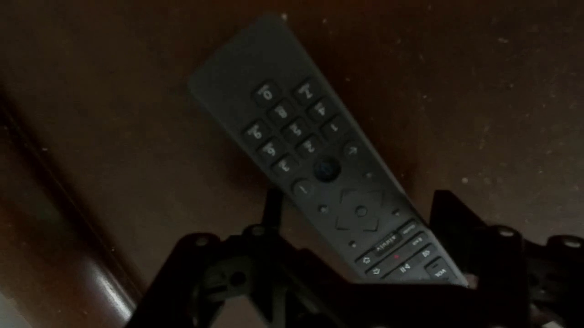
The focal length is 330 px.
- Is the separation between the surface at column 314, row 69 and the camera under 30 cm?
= yes
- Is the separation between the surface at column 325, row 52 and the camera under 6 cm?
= no
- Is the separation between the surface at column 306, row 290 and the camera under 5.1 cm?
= no
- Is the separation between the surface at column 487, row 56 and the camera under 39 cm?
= yes
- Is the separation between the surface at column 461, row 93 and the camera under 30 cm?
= yes
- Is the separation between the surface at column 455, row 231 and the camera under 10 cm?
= no
